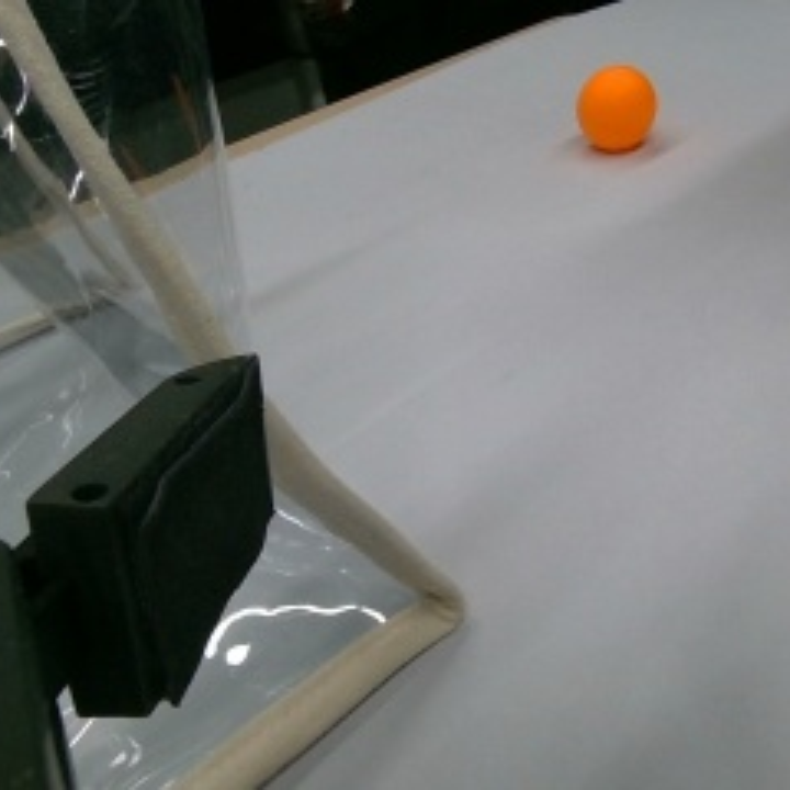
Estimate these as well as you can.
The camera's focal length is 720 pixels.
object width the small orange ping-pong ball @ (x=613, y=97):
39 millimeters
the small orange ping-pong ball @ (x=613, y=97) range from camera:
347 millimeters
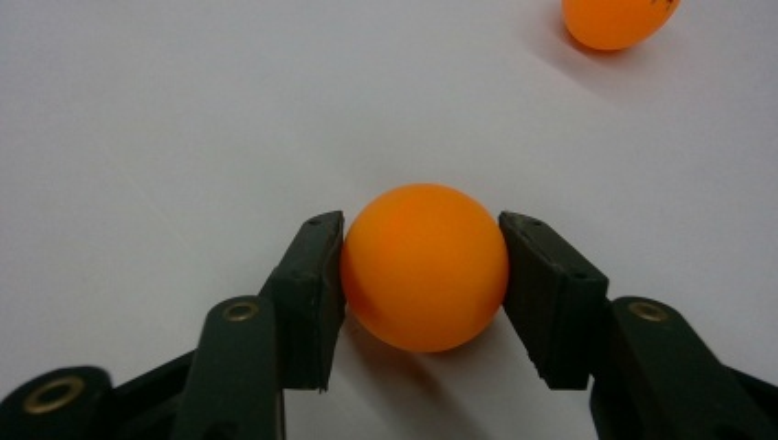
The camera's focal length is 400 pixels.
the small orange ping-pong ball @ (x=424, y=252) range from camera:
75 millimeters
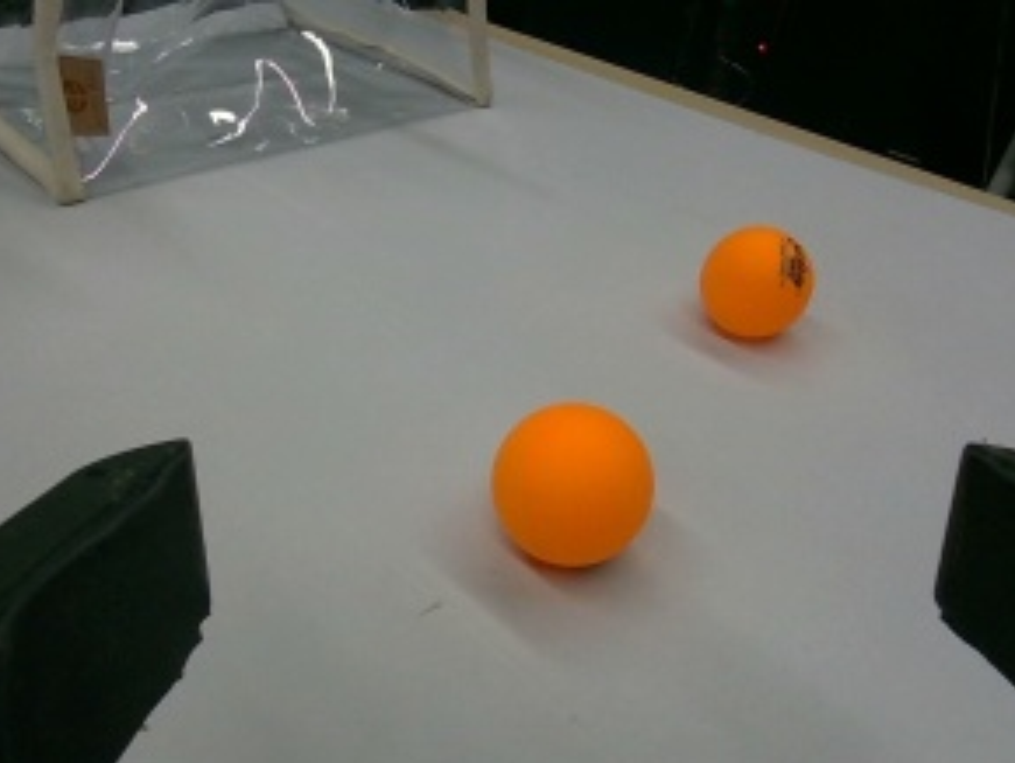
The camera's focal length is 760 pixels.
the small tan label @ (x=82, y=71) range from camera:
316 millimeters
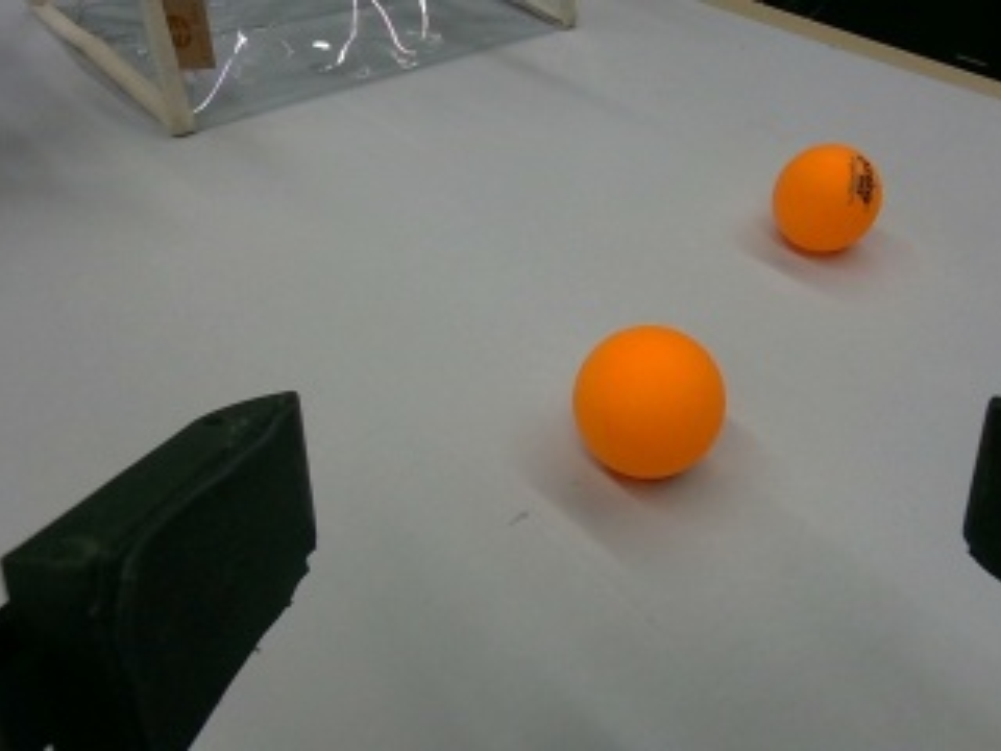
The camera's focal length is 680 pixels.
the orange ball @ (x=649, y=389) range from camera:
165 millimeters
